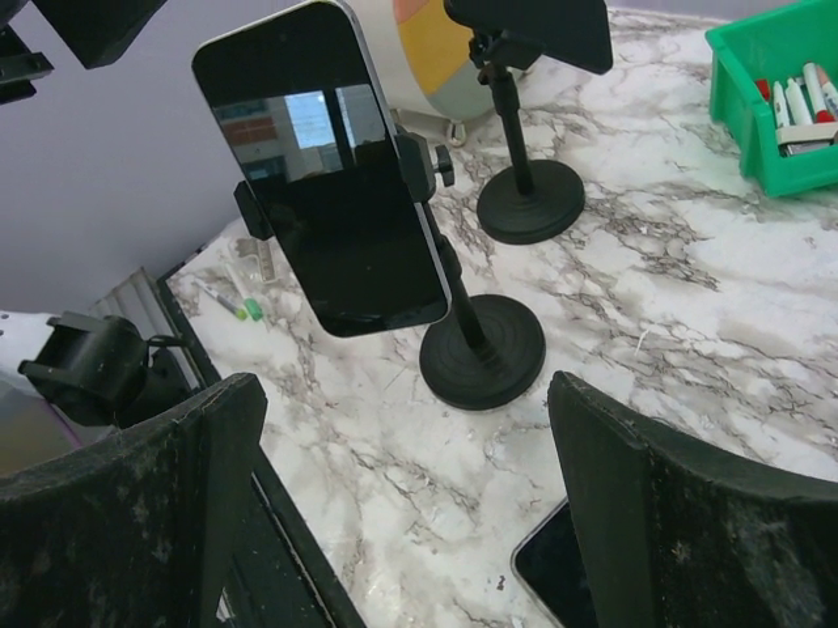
> What's the distance between the gripper's fingertips and the black phone stand near (481,356)? Reply in plain English.
Close to 296mm.
